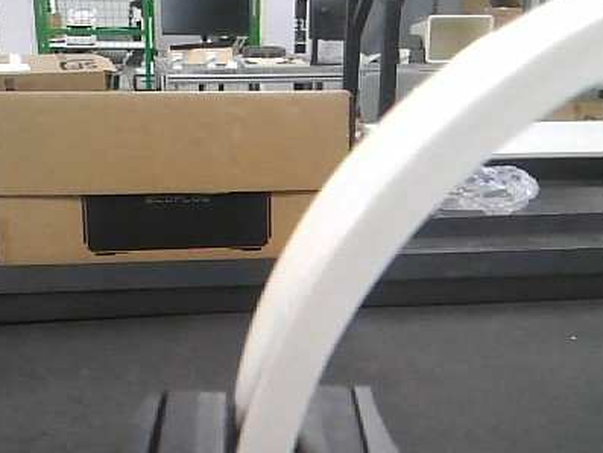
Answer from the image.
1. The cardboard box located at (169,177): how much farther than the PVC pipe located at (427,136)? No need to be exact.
The cardboard box located at (169,177) sits 89 cm further back.
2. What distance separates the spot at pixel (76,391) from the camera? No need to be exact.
About 80 cm from the camera.
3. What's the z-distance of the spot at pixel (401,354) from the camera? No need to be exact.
84 cm, roughly.
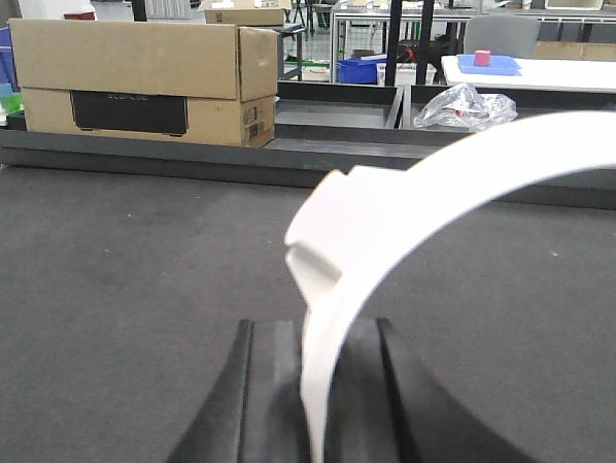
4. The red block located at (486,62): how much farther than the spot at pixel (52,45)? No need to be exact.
The red block located at (486,62) sits 106 cm further back.
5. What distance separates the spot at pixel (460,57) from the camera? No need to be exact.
About 209 cm from the camera.
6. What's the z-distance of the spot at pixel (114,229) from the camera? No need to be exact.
83 cm, roughly.
